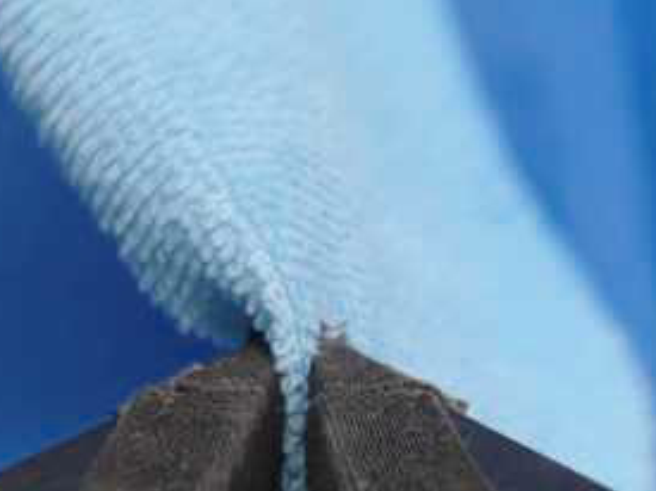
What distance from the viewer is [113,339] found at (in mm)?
314

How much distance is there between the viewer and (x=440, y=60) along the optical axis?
1.003 feet

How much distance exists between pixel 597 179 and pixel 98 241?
4.09 inches

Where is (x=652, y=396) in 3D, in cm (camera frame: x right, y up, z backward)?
(6.6, -3.1, -30.9)

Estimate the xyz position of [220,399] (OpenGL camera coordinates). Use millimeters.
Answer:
(-9, -13, -126)

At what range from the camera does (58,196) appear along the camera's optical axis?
31.8 centimetres

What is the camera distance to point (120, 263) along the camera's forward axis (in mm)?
316

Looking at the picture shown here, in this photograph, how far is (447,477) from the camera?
0.333ft

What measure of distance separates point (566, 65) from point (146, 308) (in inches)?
3.96

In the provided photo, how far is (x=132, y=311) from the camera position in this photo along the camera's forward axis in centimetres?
31.5

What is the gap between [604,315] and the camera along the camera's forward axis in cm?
30.9

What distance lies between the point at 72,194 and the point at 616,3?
0.393 ft

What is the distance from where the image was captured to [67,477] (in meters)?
0.101

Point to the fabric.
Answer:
[237, 127]
